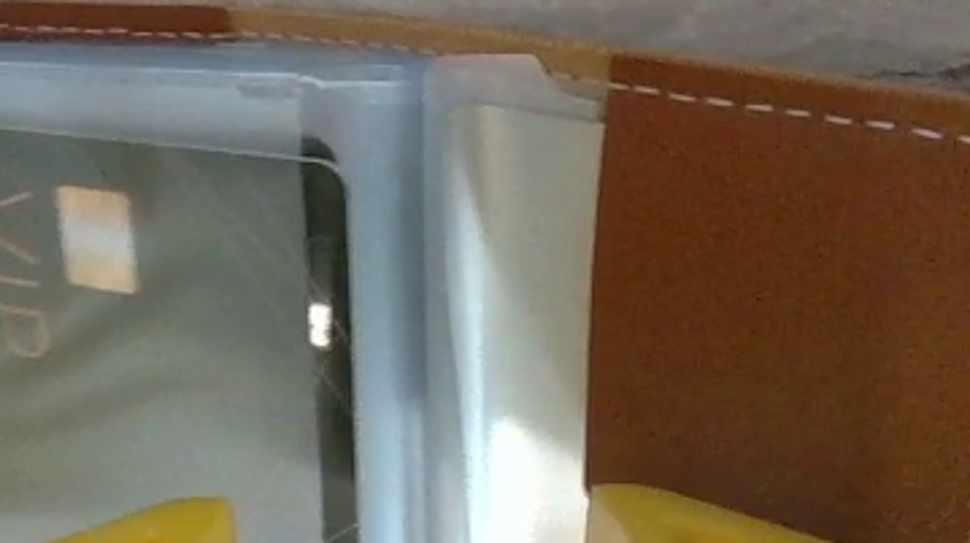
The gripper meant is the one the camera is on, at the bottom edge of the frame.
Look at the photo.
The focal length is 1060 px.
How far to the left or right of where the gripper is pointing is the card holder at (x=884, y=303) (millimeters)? 38 millimeters to the right
